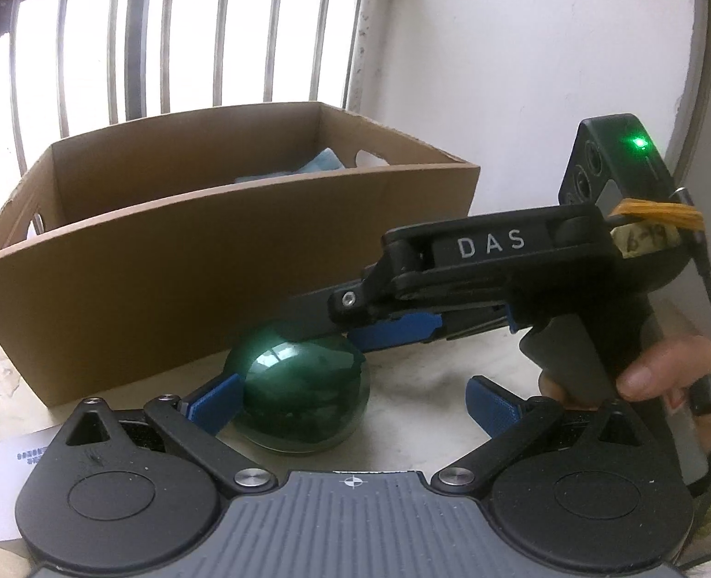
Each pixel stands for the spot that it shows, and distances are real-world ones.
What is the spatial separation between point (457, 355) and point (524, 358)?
0.207 feet

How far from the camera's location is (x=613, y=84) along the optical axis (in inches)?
13.52

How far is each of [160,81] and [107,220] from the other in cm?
60.2

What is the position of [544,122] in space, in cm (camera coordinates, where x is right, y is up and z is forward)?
(32.4, 28.7, 48.3)

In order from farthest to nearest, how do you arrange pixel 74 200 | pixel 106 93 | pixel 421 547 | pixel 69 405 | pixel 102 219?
pixel 106 93 > pixel 74 200 > pixel 69 405 > pixel 102 219 > pixel 421 547

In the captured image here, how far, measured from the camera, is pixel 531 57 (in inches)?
17.56

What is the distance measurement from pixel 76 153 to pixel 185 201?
25.4 cm

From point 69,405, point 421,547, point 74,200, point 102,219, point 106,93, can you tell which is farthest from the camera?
point 106,93

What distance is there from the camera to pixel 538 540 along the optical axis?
37mm

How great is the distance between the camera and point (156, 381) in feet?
0.64

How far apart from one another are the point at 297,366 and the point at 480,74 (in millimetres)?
676

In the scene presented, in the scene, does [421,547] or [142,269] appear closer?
[421,547]

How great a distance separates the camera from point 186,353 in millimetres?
203

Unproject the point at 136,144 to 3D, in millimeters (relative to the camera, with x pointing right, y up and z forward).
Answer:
(-226, 152, 286)

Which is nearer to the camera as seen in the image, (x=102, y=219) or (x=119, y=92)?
(x=102, y=219)

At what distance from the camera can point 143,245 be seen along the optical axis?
0.469 ft

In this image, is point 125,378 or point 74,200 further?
point 74,200

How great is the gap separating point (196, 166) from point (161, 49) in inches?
15.59

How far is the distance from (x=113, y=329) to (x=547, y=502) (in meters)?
0.20

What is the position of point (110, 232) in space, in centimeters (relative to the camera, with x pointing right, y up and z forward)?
(-11.1, 2.6, 12.8)

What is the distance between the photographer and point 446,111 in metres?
0.67

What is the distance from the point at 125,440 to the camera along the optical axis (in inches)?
2.45

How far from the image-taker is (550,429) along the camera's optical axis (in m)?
0.07
